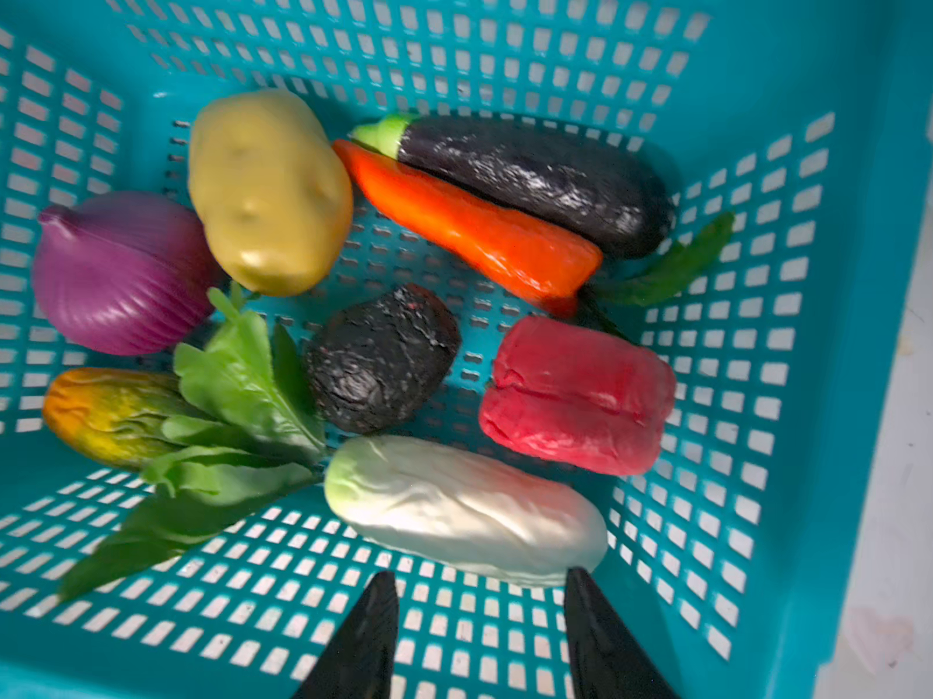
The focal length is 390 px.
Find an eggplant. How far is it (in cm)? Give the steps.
Location: (535, 176)
Endpoints: (423, 115), (670, 228)
Apparent size = sqrt((670 - 423)**2 + (228 - 115)**2) = 272 px
Actual size ~ 12.5 cm
Distance = focal length * actual size / apparent size = 390 * 12.5 / 272 = 17.9 cm
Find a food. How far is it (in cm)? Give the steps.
Location: (377, 363)
Endpoints: (312, 391), (459, 330)
Apparent size = sqrt((459 - 312)**2 + (391 - 330)**2) = 159 px
Actual size ~ 6.6 cm
Distance = focal length * actual size / apparent size = 390 * 6.6 / 159 = 16.2 cm
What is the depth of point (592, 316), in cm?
19.0
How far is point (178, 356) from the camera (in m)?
0.171
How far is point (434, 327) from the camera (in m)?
0.163
